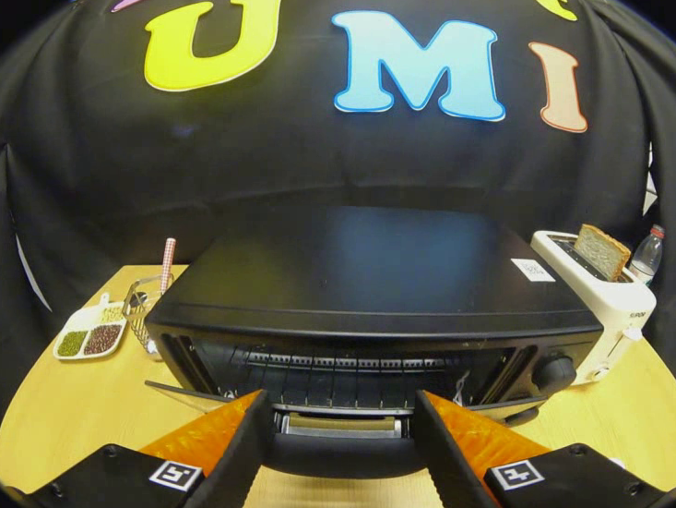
Q: Does the spot at (537, 128) appear closer to the camera than the black toaster oven at (368, 309) in this picture?
A: no
Q: Is the spot at (489, 183) farther from the camera than the spot at (337, 233)?
A: yes
Q: In this photo, does the spot at (317, 220) lie less than 500 millimetres from the point the shot was taken from?
A: yes
Q: Check if the spot at (137, 457) is closer to camera than the spot at (219, 339).
A: yes
